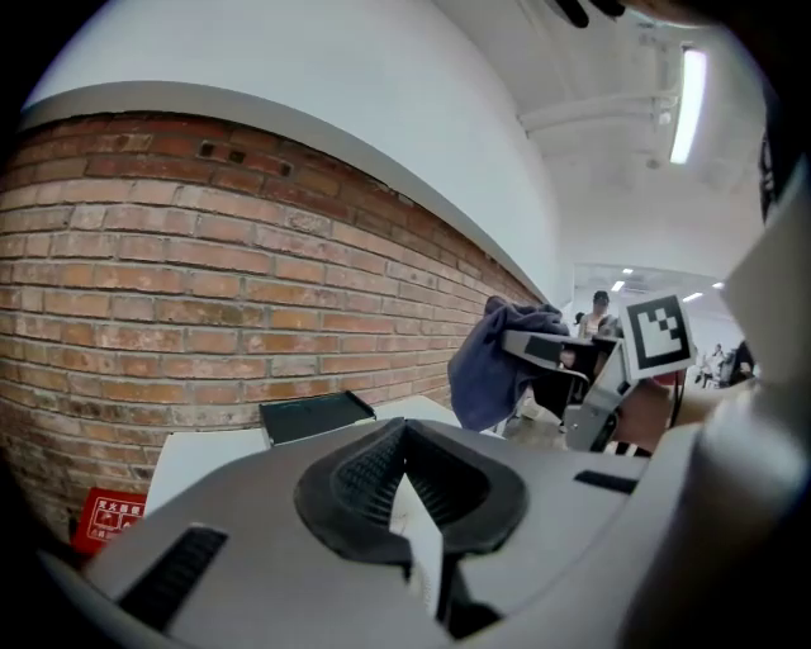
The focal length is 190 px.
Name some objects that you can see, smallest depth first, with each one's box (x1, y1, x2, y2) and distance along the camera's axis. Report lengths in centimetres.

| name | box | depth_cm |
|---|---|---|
| dark blue jacket | [449, 297, 569, 431] | 20.7 |
| dark green tray | [260, 390, 375, 445] | 34.3 |

